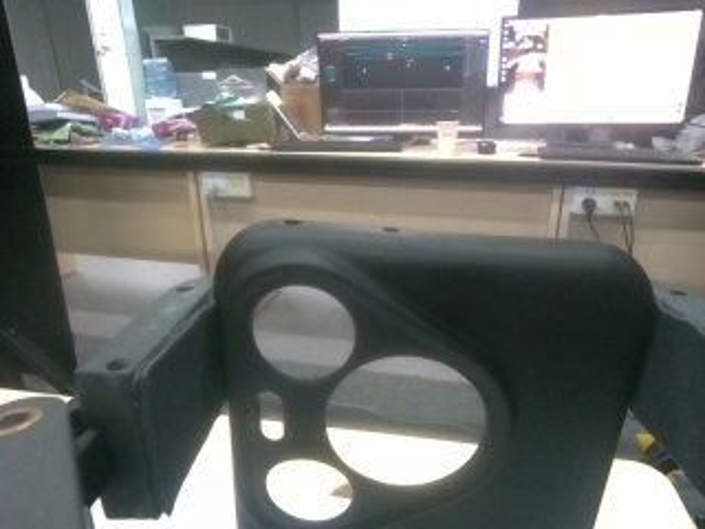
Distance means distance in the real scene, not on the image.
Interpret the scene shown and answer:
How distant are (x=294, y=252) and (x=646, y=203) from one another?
4.937ft

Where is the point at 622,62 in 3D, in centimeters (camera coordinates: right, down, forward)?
(88.1, -65.8, 150.9)

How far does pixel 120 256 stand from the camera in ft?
5.986

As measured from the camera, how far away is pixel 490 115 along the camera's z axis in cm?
170.1

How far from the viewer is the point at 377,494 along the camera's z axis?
0.091 metres

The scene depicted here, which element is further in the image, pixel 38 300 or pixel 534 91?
pixel 534 91

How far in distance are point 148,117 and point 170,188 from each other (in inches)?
22.53

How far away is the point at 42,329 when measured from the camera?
1.374 meters

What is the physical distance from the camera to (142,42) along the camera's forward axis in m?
4.778

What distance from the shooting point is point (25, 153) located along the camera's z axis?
1.174 metres

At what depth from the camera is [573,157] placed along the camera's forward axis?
1404 mm

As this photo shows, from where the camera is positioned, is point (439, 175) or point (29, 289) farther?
point (29, 289)

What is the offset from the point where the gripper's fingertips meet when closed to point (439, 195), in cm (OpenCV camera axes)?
(26.1, -22.8, 138.9)

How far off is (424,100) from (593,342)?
1778 millimetres

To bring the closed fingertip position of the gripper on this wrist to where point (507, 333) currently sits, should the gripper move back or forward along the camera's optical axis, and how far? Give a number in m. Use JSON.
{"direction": "back", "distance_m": 0.030}

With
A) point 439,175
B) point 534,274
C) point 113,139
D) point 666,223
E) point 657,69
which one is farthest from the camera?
point 113,139

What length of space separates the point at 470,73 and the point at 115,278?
63.48 inches

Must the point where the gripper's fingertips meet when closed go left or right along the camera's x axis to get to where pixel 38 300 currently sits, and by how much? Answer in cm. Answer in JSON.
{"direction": "left", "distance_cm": 86.7}

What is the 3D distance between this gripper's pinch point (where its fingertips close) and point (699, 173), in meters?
1.046

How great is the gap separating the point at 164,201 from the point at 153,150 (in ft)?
2.007

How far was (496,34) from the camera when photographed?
1.614 metres

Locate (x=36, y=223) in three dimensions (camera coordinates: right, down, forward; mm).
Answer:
(-805, -104, 1258)

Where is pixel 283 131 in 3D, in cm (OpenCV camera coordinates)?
(-24.9, -48.2, 175.1)

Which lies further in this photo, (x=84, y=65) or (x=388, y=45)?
(x=84, y=65)

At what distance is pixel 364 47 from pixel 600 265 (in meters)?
1.773

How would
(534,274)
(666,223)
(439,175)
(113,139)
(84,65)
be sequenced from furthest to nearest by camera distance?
(84,65)
(113,139)
(666,223)
(439,175)
(534,274)

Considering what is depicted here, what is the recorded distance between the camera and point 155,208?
1.709 meters
